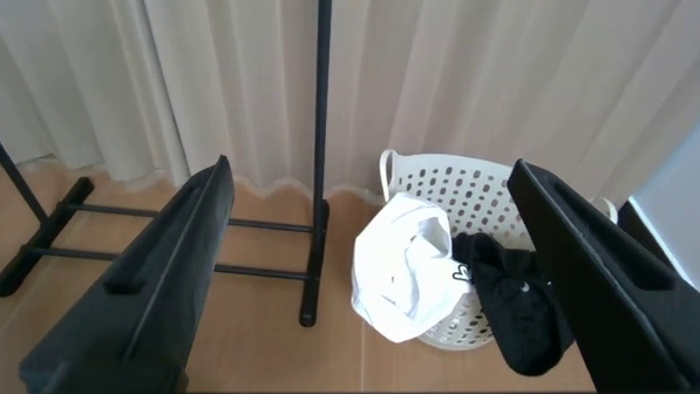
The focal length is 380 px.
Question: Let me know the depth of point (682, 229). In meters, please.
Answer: 1.060 m

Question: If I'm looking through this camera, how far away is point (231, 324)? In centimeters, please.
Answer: 92.5 cm

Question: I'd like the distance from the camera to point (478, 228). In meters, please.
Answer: 1.063 m

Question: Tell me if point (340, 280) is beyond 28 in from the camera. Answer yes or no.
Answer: yes

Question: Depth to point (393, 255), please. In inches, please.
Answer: 27.4 in

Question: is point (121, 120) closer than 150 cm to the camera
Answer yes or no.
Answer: yes

